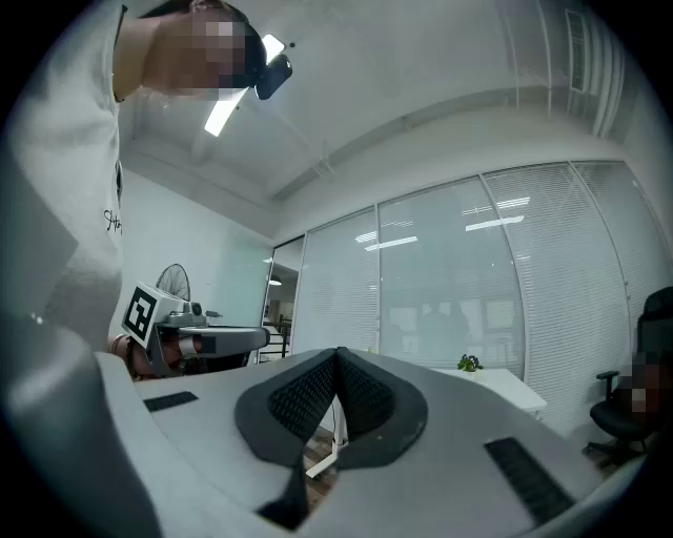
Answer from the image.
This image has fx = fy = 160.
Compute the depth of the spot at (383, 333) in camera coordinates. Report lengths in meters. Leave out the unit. 1.227
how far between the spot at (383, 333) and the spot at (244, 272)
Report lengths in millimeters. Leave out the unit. 2151
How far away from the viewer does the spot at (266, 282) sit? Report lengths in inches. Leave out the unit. 99.4
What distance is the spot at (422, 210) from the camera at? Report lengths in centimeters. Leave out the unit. 132.2
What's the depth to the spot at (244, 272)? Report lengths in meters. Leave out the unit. 2.260
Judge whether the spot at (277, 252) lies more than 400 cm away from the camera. no
